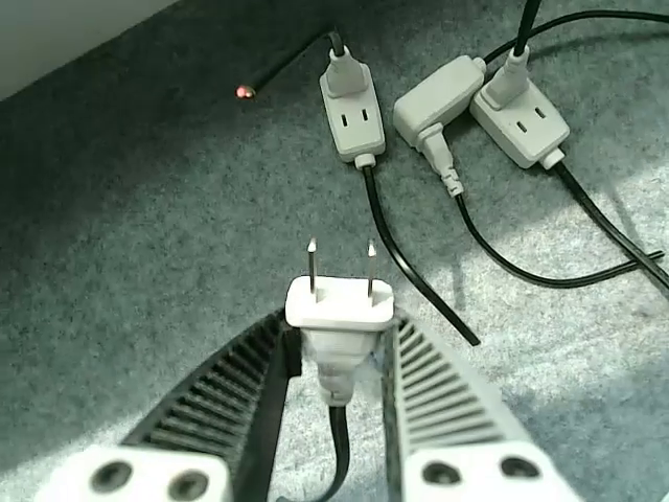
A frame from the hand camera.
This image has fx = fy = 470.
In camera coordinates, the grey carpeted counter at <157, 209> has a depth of 29.9cm.
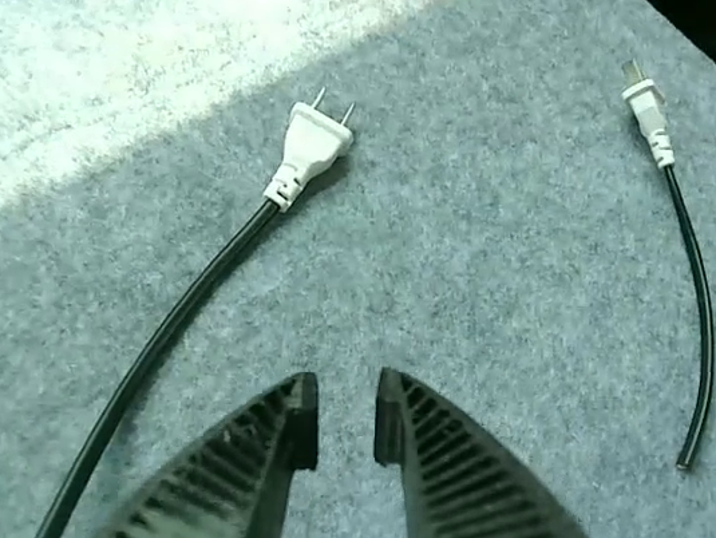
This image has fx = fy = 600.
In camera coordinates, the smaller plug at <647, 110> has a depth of 27.8cm.
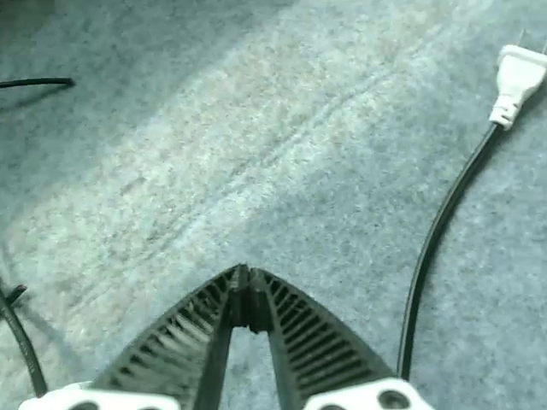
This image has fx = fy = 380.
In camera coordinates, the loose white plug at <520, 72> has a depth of 18.9cm.
